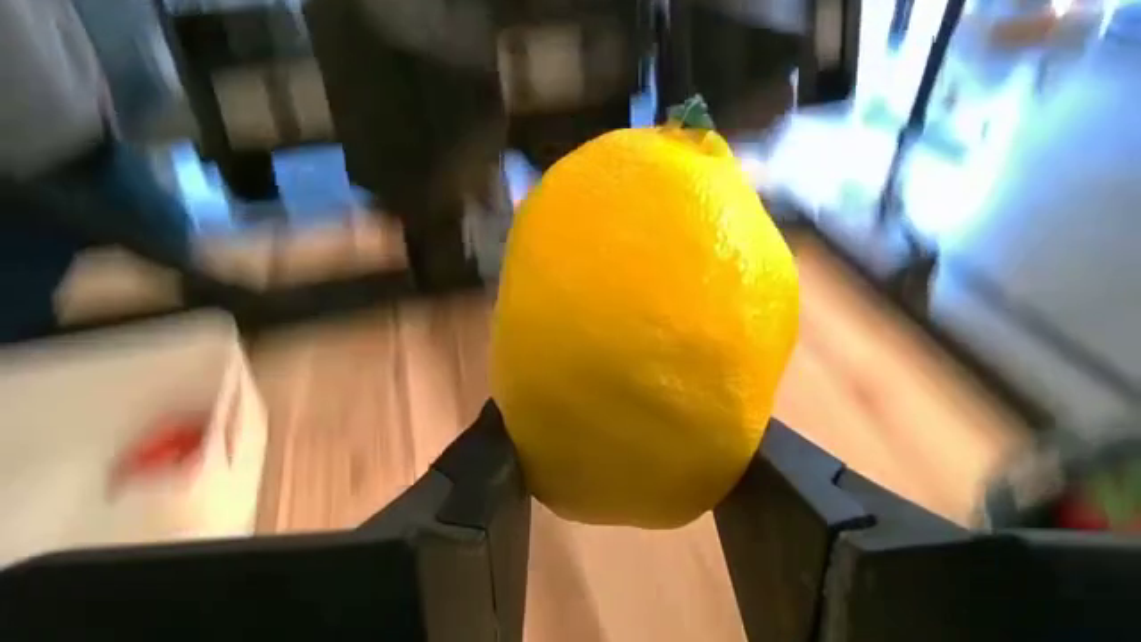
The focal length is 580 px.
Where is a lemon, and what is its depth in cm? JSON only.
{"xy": [644, 327], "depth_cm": 7.4}
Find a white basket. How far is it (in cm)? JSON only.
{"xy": [93, 389], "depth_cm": 37.4}
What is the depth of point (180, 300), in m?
0.538
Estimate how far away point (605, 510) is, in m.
0.089
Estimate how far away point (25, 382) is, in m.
0.362
